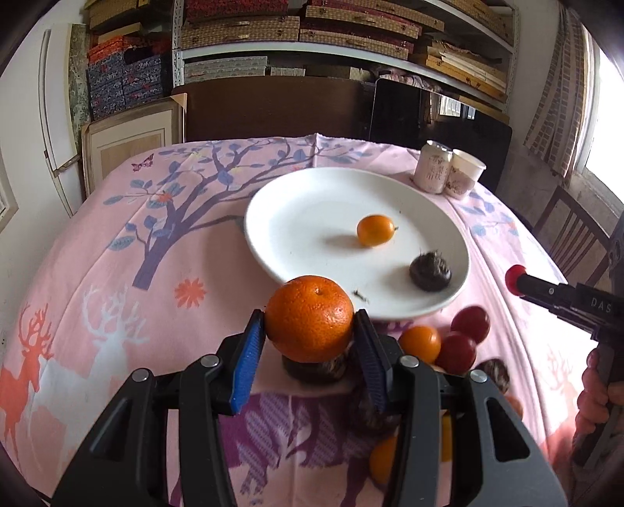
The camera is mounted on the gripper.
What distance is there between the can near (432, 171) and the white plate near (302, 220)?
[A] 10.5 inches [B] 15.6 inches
A
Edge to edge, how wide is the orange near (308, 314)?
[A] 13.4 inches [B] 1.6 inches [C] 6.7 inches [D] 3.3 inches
B
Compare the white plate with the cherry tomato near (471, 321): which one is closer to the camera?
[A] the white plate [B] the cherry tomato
B
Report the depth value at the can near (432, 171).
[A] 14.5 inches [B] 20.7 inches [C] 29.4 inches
A
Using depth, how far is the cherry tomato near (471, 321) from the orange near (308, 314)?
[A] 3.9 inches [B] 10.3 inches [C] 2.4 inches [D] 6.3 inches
D
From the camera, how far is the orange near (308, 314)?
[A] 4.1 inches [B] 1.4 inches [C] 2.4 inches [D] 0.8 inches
A
